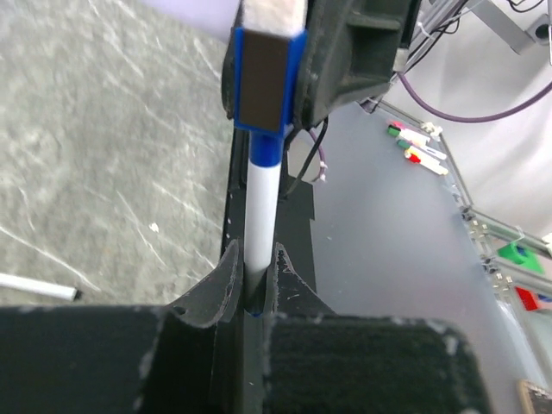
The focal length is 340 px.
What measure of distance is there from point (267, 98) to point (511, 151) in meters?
1.203

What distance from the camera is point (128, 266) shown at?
31.1 centimetres

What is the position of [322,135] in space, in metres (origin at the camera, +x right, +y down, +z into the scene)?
(0.063, -0.098, 0.450)

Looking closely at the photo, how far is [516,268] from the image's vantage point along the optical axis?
0.644 m

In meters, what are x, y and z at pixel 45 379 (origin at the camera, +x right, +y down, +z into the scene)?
(-0.020, 0.015, 0.030)

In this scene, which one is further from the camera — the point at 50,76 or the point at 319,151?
the point at 319,151

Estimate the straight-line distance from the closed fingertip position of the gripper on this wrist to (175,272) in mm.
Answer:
207

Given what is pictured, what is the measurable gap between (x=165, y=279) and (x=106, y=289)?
0.052 meters

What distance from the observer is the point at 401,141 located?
28.76 inches

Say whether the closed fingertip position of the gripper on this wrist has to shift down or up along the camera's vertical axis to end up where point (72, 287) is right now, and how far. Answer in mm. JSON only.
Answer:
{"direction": "down", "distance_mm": 47}

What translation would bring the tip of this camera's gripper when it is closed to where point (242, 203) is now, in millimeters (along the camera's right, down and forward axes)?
(-34, -25, 271)

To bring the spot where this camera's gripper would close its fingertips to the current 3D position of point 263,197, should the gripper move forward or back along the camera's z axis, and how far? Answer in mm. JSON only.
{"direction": "back", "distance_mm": 54}

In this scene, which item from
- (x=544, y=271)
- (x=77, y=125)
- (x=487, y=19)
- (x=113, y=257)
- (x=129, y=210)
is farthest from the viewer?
(x=544, y=271)

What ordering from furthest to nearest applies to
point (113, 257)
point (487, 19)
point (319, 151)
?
point (487, 19)
point (319, 151)
point (113, 257)

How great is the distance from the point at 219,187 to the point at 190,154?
0.057m

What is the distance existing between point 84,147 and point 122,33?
0.238m

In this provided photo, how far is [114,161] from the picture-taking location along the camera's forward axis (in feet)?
1.198

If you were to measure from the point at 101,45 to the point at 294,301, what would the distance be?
0.510m

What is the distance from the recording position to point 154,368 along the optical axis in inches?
1.37

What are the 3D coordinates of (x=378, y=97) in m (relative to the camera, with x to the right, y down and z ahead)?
(0.227, -0.245, 0.740)

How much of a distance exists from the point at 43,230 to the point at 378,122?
0.656 metres

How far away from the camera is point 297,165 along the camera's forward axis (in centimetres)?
51.4

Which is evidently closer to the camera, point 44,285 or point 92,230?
point 44,285

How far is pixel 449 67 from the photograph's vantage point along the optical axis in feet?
2.672

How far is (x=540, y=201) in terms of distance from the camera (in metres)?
1.213

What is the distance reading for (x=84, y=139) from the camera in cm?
36.3
